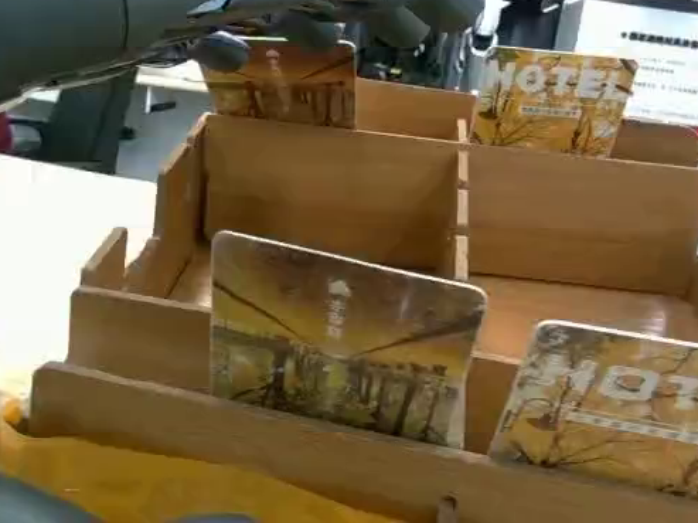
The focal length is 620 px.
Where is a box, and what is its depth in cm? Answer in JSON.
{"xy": [484, 214], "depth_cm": 22.2}
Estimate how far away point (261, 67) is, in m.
0.201
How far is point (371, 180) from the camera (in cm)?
22.3
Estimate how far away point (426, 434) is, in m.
0.124
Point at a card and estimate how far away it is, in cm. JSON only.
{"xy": [343, 332], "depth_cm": 11.8}
